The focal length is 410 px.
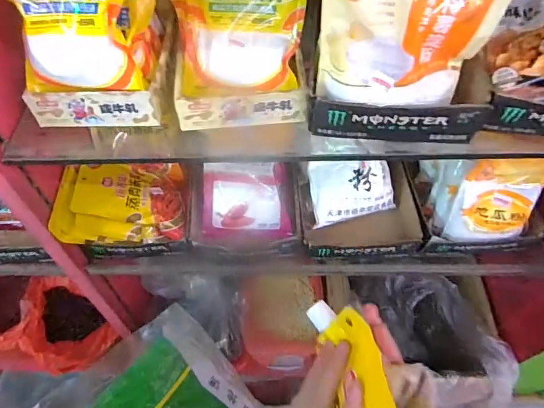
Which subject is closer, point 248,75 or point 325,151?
point 248,75

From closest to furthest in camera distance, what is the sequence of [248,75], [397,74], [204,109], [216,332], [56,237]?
[397,74] < [204,109] < [248,75] < [56,237] < [216,332]

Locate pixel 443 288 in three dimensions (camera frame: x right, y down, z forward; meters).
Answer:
(0.370, 0.184, 0.933)

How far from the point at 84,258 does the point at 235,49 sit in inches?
16.59

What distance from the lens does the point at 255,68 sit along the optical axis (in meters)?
0.498

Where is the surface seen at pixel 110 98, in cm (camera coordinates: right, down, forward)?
(-18.0, -11.7, 44.9)

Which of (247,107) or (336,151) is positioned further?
(336,151)

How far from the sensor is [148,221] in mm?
633

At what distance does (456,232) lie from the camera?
25.49 inches

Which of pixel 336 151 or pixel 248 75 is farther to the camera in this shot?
pixel 336 151

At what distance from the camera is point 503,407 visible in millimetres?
754

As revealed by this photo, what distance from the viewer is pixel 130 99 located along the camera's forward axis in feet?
1.479

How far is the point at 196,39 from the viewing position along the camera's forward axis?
491 millimetres

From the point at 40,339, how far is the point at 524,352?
993 mm

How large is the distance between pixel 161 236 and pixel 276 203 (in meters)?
0.195

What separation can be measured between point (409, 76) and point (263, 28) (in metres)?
0.179

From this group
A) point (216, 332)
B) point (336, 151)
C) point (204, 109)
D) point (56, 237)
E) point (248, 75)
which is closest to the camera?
point (204, 109)

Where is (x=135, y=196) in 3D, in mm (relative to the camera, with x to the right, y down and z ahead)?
(-217, -12, 640)

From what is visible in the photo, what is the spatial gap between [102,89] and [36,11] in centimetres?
9.3

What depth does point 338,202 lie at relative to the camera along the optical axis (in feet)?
2.236

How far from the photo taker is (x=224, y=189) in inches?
27.27

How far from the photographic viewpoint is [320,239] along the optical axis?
80.3cm

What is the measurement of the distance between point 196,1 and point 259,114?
6.08 inches
